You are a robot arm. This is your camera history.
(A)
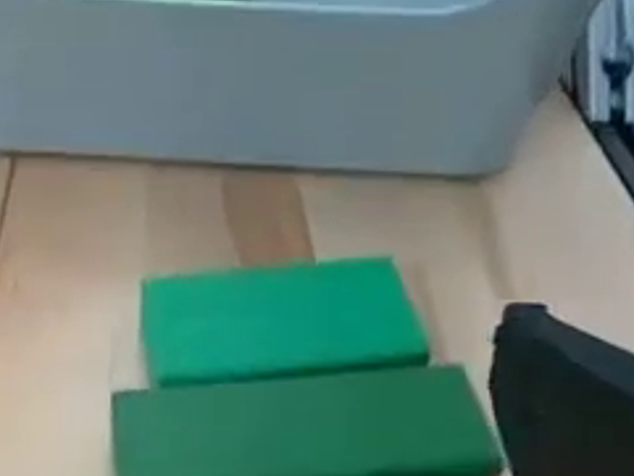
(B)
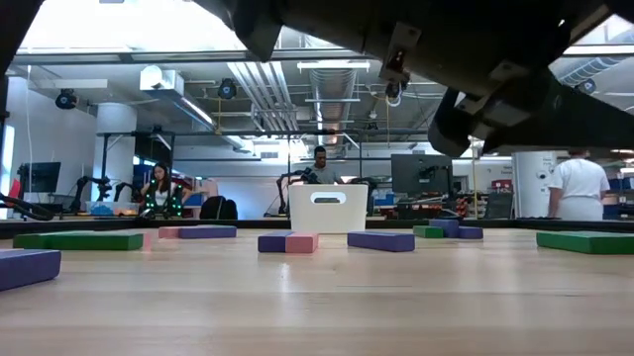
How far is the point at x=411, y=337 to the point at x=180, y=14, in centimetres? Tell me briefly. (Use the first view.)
Straight line: 9.4 cm.
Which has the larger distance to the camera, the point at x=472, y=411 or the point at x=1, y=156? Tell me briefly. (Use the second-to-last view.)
The point at x=1, y=156 is more distant.
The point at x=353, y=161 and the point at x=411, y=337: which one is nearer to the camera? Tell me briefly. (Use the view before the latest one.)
The point at x=411, y=337, by the look of it.
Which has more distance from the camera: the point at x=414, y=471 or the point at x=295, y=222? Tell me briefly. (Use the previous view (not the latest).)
The point at x=295, y=222 is further.
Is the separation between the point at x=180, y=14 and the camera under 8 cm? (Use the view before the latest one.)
nope
